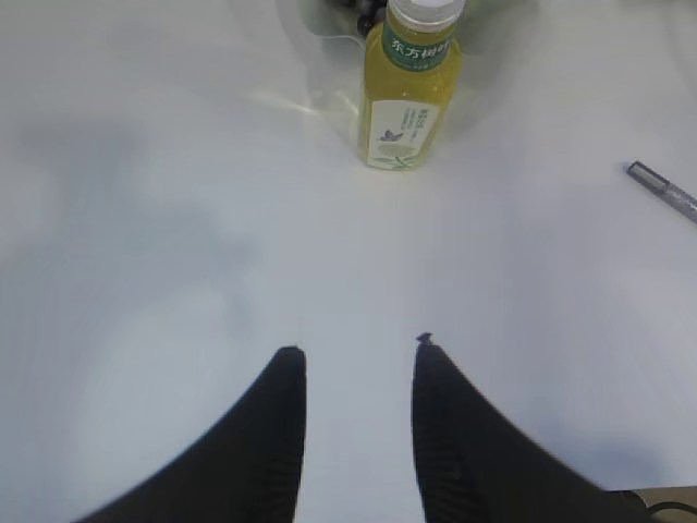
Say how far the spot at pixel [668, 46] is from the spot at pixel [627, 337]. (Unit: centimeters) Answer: About 27.3 centimeters.
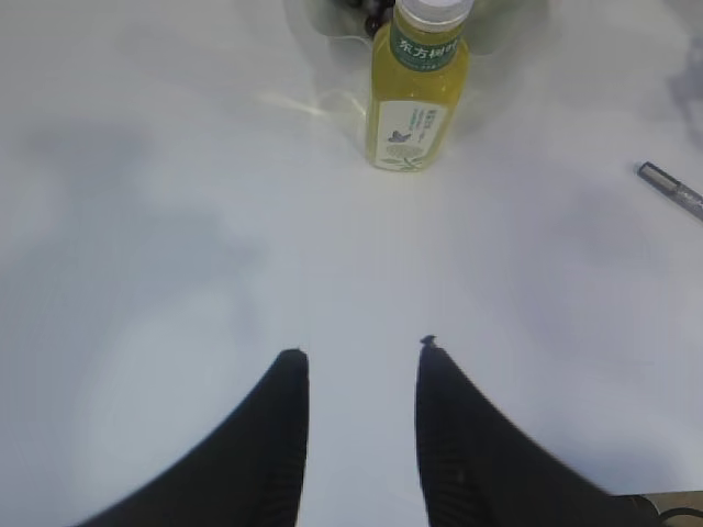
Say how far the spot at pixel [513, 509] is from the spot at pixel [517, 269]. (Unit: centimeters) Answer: About 40.1 centimeters.
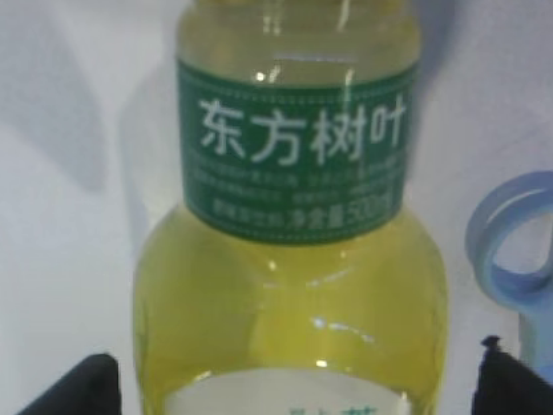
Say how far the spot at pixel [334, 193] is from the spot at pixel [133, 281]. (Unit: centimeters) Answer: About 8.8 centimeters.
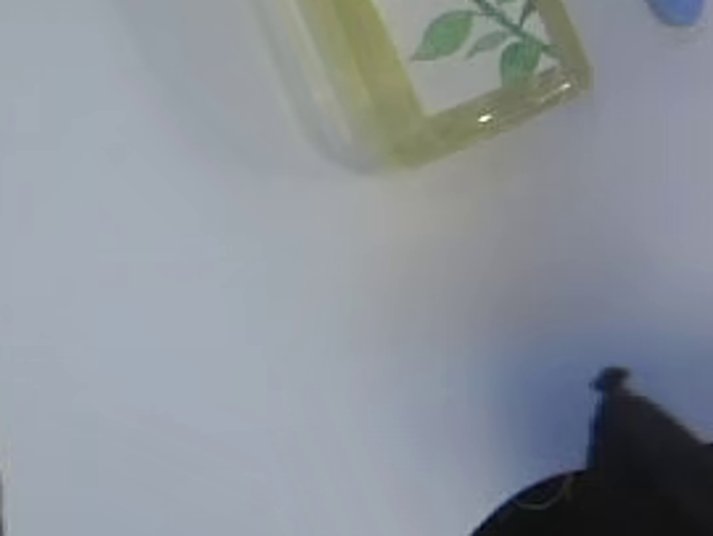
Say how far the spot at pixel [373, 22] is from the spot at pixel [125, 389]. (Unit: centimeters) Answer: About 12.7 centimeters.
